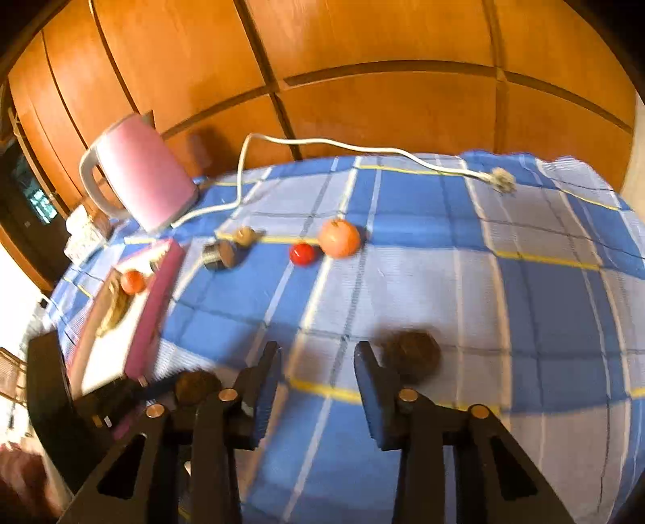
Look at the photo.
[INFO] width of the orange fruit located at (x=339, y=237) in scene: 4.1 cm
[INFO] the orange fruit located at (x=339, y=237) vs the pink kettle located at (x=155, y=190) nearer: the orange fruit
